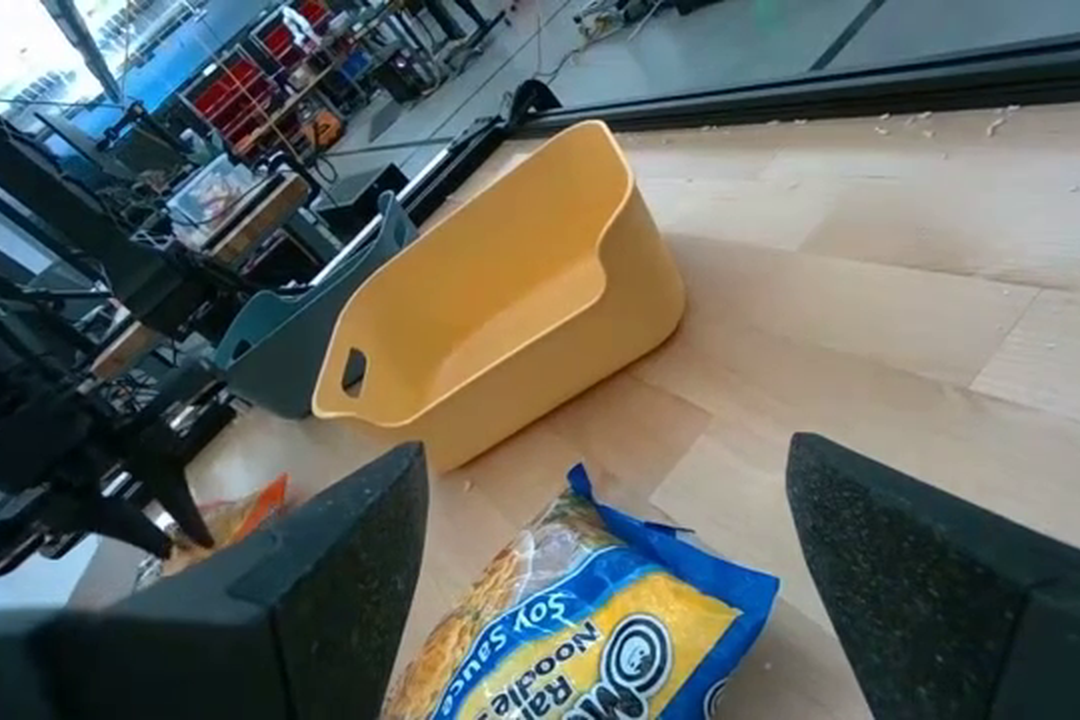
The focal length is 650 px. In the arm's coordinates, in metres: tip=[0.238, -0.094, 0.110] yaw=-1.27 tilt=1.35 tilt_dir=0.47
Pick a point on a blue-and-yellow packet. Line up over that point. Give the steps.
Blue-and-yellow packet: pixel (603, 627)
Going straight down, the gripper lands: below the image
Offset right in the image ≈ -0.054 m
Offset up in the image ≈ 0.032 m
Image right, in the arm's axes = (cos(yaw), sin(yaw)) = (cos(-1.27), sin(-1.27)) = (0.296, -0.955)
Image up, in the arm's axes = (-sin(yaw), cos(yaw)) = (0.955, 0.296)
Move = offset right × image right + offset up × image up = -0.054 × (0.296, -0.955) + 0.032 × (0.955, 0.296) = (0.015, 0.061) m
New position = tip + move = (0.238, -0.094) + (0.015, 0.061) = (0.253, -0.033) m
Length of the move = √(0.015² + 0.061²) = 0.063 m
Already lined up (within 0.02 m)? 0.063 ≥ 0.02, so no
